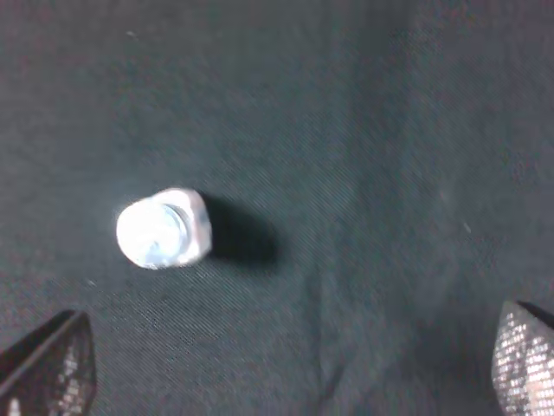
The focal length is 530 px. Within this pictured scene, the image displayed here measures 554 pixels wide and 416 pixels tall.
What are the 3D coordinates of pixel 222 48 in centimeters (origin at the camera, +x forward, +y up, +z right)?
(32.8, 9.9, -3.5)

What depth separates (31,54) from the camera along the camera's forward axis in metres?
0.326

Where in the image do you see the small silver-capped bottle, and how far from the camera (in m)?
[163, 227], 0.248 m

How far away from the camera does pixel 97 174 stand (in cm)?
33.0

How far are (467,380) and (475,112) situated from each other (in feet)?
0.554

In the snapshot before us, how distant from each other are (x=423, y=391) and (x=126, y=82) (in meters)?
0.268

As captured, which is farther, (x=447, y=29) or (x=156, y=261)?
(x=447, y=29)

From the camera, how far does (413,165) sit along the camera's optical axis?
1.091 feet

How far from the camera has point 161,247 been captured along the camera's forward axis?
0.814 feet

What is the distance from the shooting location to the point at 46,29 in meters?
0.326

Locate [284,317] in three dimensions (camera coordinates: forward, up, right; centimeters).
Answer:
(33.4, -6.9, 0.4)

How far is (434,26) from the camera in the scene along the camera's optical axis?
32.9 cm

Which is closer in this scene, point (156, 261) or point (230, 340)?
point (156, 261)

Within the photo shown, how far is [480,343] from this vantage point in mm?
337

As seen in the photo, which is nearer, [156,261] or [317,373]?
[156,261]

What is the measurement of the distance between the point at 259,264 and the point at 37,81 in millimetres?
177

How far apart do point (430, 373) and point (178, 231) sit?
0.632ft

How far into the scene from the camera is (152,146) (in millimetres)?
330
